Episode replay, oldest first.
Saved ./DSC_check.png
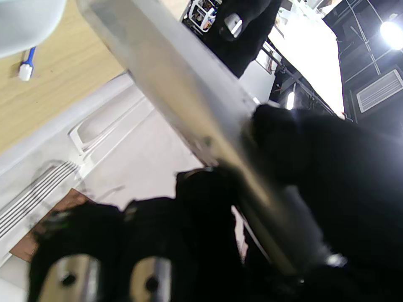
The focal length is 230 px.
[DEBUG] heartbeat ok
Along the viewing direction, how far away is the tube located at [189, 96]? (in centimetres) Approx. 9.8 centimetres.
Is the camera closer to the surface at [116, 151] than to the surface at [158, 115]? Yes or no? Yes.
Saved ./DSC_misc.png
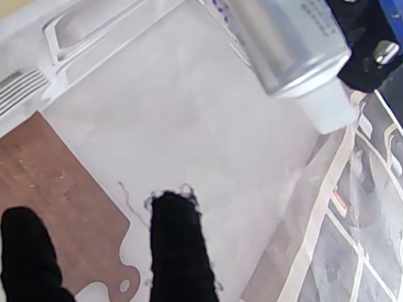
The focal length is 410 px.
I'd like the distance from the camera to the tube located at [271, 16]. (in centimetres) Approx. 16.7 centimetres.
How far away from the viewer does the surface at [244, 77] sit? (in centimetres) Approx. 93.9 centimetres.
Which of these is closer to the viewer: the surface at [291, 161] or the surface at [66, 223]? The surface at [66, 223].
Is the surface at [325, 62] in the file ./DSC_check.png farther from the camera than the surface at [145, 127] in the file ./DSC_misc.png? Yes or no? Yes.
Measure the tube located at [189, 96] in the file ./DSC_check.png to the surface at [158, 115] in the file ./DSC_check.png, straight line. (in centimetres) Approx. 71.4 centimetres.
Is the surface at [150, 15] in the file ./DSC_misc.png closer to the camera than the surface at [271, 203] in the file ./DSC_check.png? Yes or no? No.
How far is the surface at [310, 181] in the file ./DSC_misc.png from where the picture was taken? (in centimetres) Approx. 98.6 centimetres.
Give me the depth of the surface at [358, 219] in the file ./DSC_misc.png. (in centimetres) Approx. 106.1 centimetres.
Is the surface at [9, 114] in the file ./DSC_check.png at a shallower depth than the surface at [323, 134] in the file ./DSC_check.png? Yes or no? No.
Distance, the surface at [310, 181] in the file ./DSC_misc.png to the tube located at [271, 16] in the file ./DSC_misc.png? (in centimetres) Approx. 85.1 centimetres.
